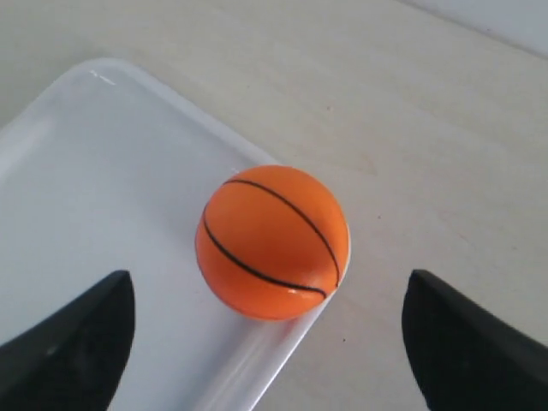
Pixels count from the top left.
From the lens, the orange ball located at (272, 242) is about 143 mm away.
The 3D distance between the spot at (385, 263) and the orange ball located at (272, 242) comes to 75 mm.
Seen from the camera, the spot at (230, 38) lies at a depth of 265 mm.
In the comparison between the spot at (259, 69) and the spot at (362, 198), the closer to the camera is the spot at (362, 198).
In camera coordinates, the spot at (295, 277) has a depth of 143 mm.
Relative to the camera, the spot at (111, 28) sits at a depth of 280 mm.
Comparing the spot at (421, 32) and the spot at (385, 263), the smaller distance from the camera belongs to the spot at (385, 263).
Straight-line distance, the spot at (259, 69) to the spot at (362, 198): 102 mm.
